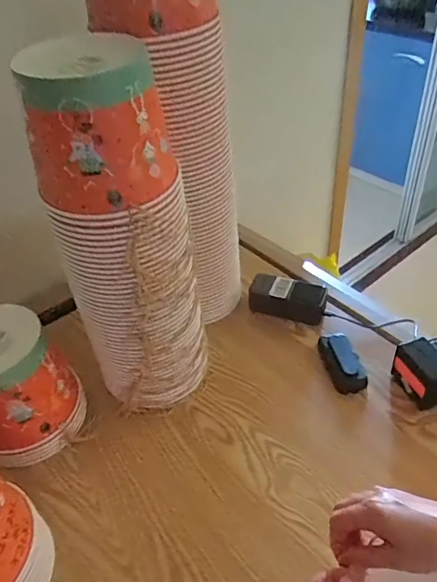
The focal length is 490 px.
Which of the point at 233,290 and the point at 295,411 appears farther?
the point at 233,290

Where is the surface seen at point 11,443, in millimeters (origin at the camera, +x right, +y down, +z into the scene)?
(-271, 201, 654)

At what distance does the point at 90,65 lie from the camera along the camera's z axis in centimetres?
49.3

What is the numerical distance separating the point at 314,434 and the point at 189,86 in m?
0.484

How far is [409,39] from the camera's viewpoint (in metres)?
1.936

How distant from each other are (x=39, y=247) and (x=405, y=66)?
1.974m

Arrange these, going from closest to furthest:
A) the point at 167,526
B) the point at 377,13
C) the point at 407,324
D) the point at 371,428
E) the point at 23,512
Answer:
1. the point at 23,512
2. the point at 167,526
3. the point at 371,428
4. the point at 407,324
5. the point at 377,13

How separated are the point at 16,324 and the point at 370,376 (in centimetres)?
51.5

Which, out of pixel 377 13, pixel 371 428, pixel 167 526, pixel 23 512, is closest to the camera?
pixel 23 512

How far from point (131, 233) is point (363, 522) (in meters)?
0.359

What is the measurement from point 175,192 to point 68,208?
117mm

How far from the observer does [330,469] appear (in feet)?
2.103

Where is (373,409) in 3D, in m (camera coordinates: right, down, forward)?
(0.226, 0.173, 0.708)

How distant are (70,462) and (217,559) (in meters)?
0.240

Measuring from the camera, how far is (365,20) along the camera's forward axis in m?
2.167

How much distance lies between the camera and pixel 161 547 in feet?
1.918

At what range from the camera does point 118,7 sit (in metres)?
0.554

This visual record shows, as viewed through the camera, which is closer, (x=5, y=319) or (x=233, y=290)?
(x=5, y=319)

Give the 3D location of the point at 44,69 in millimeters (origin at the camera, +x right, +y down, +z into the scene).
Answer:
(-163, -208, 476)

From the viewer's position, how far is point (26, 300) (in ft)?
3.001

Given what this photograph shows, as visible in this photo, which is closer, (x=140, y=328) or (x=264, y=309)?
(x=140, y=328)

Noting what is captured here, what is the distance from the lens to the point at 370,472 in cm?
63.2

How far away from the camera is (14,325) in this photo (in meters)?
0.645
